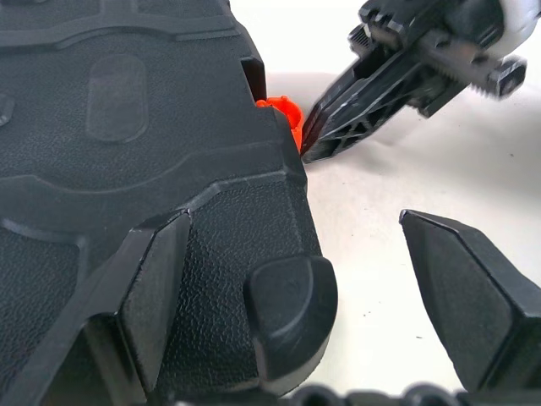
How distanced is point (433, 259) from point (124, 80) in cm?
13.8

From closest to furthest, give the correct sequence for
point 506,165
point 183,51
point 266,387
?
point 266,387, point 183,51, point 506,165

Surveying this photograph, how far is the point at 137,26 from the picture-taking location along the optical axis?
163 millimetres

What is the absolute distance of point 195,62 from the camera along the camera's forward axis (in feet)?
0.503

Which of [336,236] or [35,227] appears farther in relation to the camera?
[336,236]

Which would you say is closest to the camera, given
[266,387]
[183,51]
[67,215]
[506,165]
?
[266,387]

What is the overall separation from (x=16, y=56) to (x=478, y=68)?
19.8cm

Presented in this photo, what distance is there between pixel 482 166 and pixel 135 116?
0.197 meters

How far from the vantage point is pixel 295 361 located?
0.083 metres

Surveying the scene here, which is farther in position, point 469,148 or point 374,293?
point 469,148

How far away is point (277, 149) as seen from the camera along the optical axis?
12.8cm

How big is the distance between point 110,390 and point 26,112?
0.120 metres

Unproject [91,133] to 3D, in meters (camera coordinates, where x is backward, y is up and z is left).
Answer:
(-0.127, 0.027, 0.068)

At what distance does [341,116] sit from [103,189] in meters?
0.119

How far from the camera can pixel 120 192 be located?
11.3 cm

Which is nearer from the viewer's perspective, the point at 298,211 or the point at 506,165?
the point at 298,211

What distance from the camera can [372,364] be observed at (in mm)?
134

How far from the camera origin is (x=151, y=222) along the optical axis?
88 mm

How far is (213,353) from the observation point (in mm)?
89

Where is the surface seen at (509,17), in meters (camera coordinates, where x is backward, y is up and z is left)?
(-0.145, 0.082, -0.105)

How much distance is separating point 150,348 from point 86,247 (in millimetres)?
43

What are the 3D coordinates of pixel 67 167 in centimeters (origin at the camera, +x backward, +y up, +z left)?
(-11.8, 1.3, 7.2)

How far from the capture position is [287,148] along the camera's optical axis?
0.130 m
